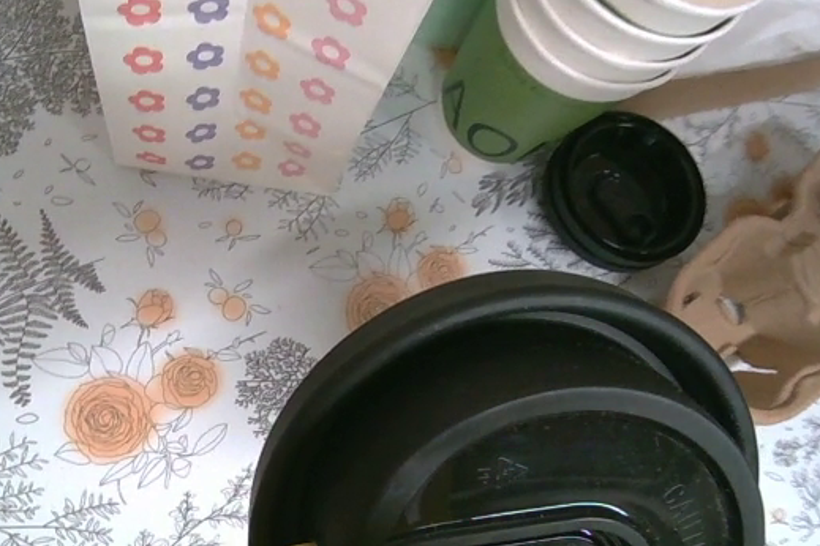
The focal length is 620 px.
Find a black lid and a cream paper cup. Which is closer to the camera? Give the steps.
Black lid: at (623, 182), depth ≈ 35.7 cm
Cream paper cup: at (675, 8), depth ≈ 20.4 cm
Depths: 20.4 < 35.7
Closer to the camera: cream paper cup
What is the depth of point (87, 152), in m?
0.306
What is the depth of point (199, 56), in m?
0.230
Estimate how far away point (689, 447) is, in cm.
8.8
